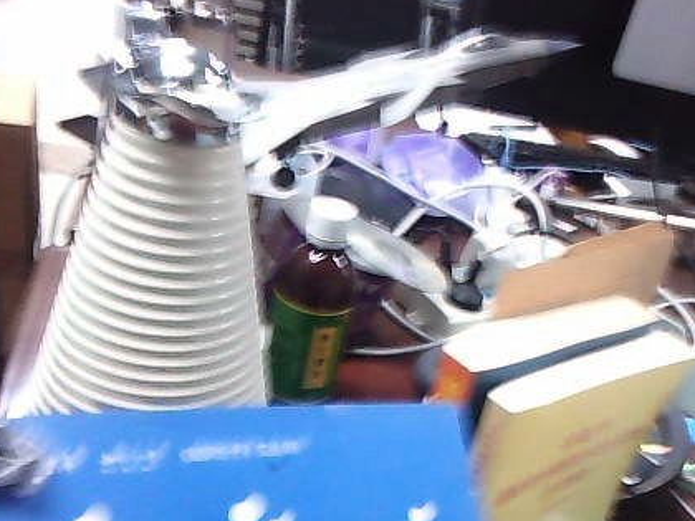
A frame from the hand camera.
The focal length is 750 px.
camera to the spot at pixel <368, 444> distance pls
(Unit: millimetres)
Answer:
~222 mm
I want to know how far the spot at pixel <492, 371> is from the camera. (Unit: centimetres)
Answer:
~30.5 cm
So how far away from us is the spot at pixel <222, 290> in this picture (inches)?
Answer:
~18.6 in
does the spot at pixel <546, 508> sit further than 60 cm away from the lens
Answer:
No
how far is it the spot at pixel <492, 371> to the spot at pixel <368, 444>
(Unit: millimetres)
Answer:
~99 mm
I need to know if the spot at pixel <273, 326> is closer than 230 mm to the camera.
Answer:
No
